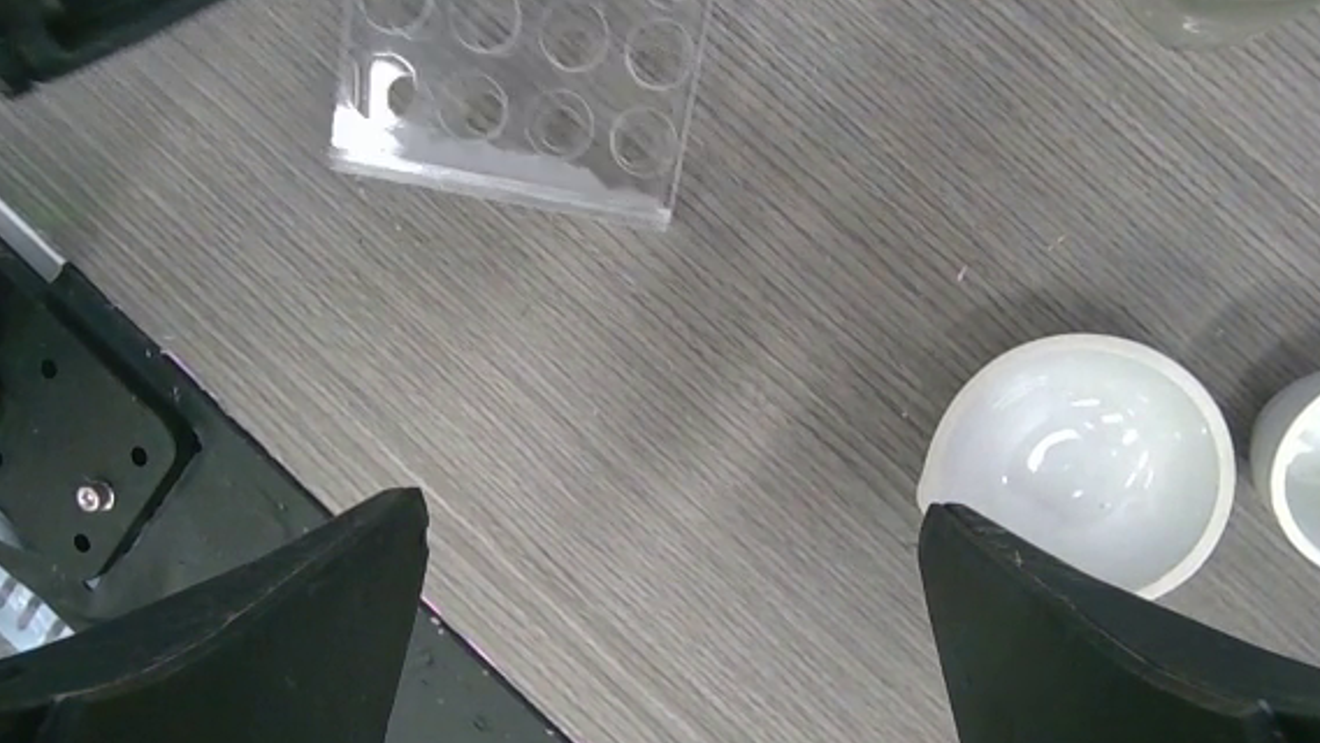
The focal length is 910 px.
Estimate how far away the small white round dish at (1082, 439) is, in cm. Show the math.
Actual size ≈ 6.3 cm
Edges: (956, 397), (1230, 505)
Size in pixels = √((1230 − 956)² + (505 − 397)²) = 295 px
Distance from the camera = focal length × actual size / size in pixels = 910 × 6.3 / 295 = 19.4 cm
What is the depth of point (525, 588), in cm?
26.7
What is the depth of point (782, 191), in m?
0.23
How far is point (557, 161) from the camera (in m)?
0.24
